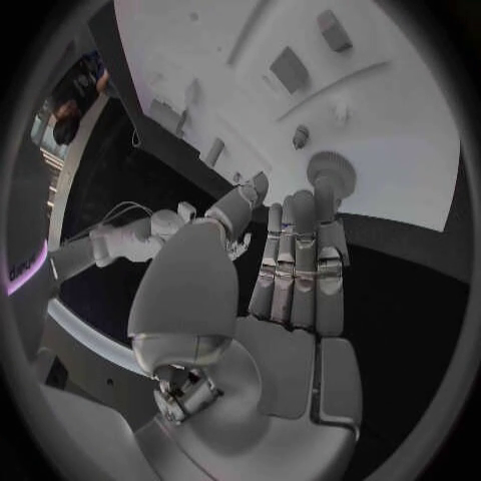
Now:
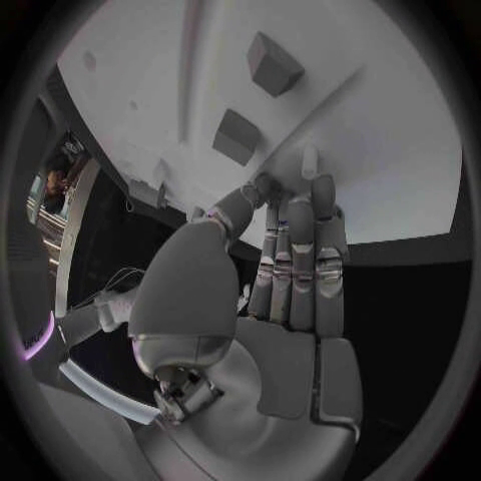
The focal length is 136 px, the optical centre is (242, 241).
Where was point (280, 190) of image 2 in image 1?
[306, 138]
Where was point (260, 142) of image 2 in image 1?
[304, 83]
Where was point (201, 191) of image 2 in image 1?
[228, 123]
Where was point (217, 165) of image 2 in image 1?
[256, 96]
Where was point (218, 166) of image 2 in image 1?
[257, 97]
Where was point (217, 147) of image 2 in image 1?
[275, 70]
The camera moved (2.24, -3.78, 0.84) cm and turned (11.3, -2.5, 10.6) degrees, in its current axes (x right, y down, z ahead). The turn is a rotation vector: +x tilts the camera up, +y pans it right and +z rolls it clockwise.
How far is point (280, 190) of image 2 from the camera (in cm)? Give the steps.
Same point in image 1: (306, 138)
Lens distortion: too large to triangulate
Estimated depth: about 12.9 cm
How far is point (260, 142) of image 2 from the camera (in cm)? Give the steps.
Same point in image 1: (304, 83)
Lens distortion: too large to triangulate
Estimated depth: about 7.9 cm
